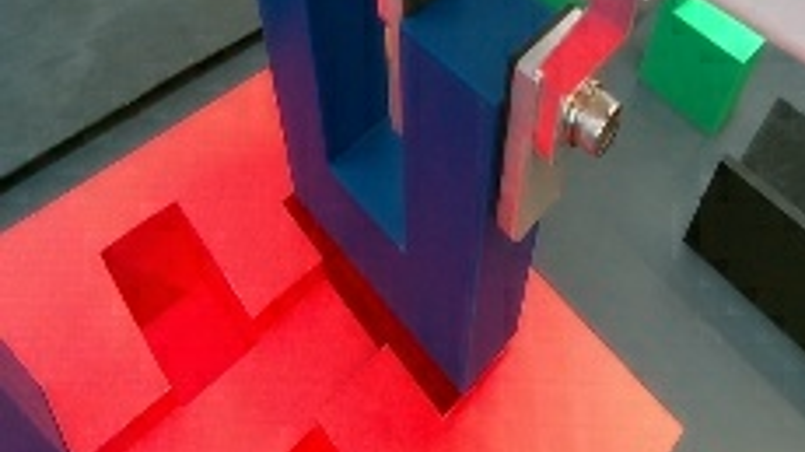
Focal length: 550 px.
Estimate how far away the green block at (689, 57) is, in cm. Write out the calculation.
Actual span ≈ 6.0 cm
Edge pixels: (652, 39), (743, 84)
Apparent span = √((743 - 652)² + (84 - 39)²) = 102 px
Depth = focal length · actual span / apparent span = 550 · 6.0 / 102 = 32.4 cm
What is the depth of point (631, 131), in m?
0.359
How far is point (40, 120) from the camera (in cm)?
30.8
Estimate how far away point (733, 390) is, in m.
0.272
